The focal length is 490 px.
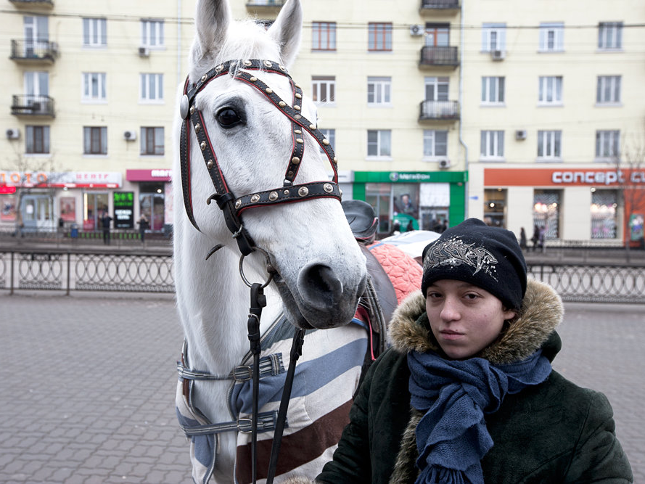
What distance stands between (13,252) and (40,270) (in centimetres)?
77

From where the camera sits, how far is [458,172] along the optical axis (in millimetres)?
28890

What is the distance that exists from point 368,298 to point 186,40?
30.0m

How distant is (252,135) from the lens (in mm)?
1566

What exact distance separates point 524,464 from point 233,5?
27.4m

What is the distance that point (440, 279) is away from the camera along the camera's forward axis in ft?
4.71

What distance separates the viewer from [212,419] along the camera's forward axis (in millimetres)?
2088

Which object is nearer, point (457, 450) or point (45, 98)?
point (457, 450)

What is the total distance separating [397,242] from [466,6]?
2933 centimetres

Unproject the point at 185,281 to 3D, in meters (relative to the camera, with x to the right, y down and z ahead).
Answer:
(-0.57, 0.16, 1.98)

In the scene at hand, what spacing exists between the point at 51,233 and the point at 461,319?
93.3 feet

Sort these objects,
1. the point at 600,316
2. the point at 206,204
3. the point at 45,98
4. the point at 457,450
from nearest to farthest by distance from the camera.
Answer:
1. the point at 457,450
2. the point at 206,204
3. the point at 600,316
4. the point at 45,98

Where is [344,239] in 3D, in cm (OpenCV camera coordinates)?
(6, -1, 140)

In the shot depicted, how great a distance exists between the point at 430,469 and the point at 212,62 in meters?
1.50

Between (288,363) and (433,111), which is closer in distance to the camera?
(288,363)

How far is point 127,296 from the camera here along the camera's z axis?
470 inches

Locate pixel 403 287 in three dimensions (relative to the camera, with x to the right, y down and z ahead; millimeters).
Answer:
(466, 265, 2829)

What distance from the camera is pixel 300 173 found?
1.50 meters

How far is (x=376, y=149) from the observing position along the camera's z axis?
1156 inches

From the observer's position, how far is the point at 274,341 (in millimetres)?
2030

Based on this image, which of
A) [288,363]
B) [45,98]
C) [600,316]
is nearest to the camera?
[288,363]

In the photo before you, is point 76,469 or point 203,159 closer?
point 203,159

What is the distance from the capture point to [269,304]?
2162 mm
